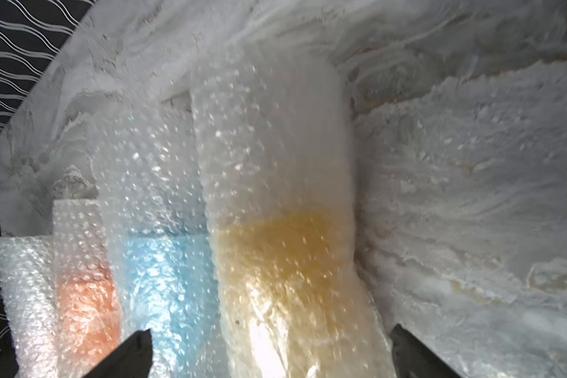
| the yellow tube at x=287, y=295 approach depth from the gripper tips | 3.1 cm |
